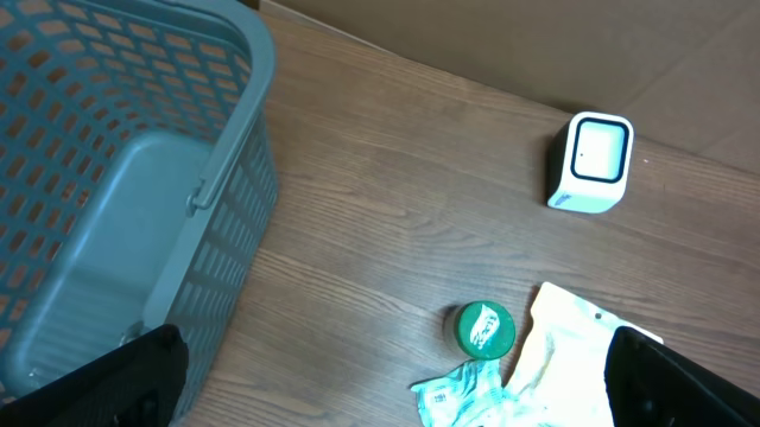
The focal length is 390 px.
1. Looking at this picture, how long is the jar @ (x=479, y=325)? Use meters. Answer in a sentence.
The overall length of the jar @ (x=479, y=325) works out to 0.087 m.
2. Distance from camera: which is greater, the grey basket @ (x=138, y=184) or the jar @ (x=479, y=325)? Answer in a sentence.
Between the grey basket @ (x=138, y=184) and the jar @ (x=479, y=325), the one lying at greater depth is the grey basket.
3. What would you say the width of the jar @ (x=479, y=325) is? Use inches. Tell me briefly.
The breadth of the jar @ (x=479, y=325) is about 2.4 in.
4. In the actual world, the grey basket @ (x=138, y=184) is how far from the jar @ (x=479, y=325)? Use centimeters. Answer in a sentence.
In the real scene, the grey basket @ (x=138, y=184) and the jar @ (x=479, y=325) are separated by 48.8 cm, point to point.
